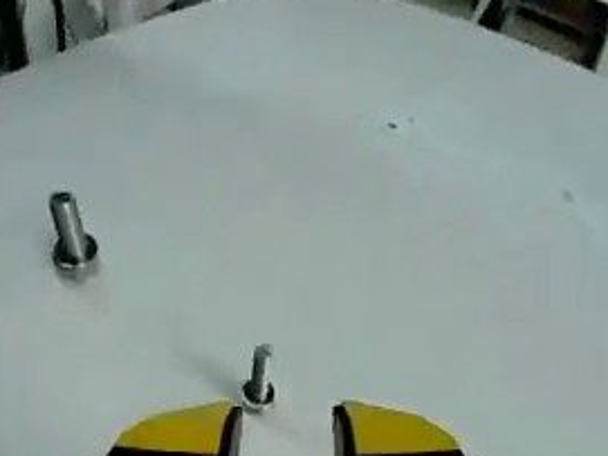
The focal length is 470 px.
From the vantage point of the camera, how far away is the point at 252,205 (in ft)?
1.351

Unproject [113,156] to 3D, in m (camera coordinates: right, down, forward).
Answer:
(-0.189, -0.070, 0.442)

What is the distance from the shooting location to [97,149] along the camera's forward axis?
449 millimetres

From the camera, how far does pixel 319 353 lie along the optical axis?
308 mm

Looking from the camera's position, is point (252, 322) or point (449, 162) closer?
point (252, 322)

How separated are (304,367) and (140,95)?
1.313ft

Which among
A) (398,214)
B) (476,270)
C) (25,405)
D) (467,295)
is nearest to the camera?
(25,405)

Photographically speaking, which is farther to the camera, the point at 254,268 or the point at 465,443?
the point at 254,268

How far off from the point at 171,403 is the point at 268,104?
383 millimetres

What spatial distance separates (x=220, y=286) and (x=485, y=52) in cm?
73.0

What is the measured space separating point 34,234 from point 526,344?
40.2 centimetres

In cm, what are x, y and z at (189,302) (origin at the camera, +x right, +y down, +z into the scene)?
(-8.0, 5.3, 32.6)

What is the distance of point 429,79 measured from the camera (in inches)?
26.35

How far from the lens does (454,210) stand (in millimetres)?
441

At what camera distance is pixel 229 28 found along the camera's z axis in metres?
0.744

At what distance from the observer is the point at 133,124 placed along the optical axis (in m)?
0.489

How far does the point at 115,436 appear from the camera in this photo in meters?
0.243

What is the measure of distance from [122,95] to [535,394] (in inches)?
21.12

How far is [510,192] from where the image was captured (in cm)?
47.8

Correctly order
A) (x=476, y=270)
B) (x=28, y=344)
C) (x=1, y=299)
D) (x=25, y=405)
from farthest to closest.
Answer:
1. (x=476, y=270)
2. (x=1, y=299)
3. (x=28, y=344)
4. (x=25, y=405)

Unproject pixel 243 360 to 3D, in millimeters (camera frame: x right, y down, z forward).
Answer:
(-38, 86, 297)

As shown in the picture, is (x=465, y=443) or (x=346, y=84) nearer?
(x=465, y=443)

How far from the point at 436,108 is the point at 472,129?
2.28 inches
